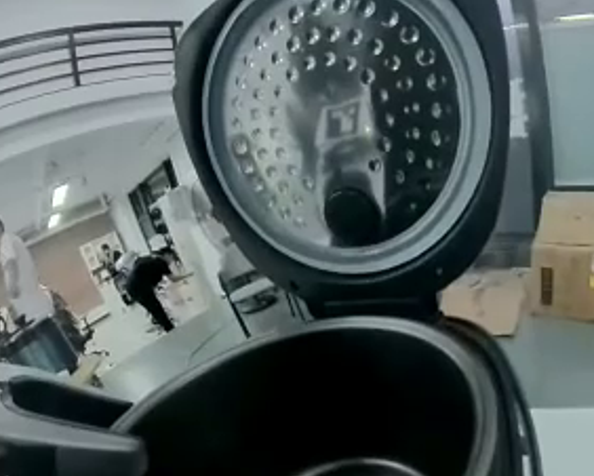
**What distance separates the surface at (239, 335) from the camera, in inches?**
About 117.5 in.

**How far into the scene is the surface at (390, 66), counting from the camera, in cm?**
About 20.1 cm.

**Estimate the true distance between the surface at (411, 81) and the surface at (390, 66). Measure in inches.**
Approximately 0.7 in.

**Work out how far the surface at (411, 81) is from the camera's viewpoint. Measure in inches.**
I'd estimate 7.7 in.

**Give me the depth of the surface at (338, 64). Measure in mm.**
221 mm or so.

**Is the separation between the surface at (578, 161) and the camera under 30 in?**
nope

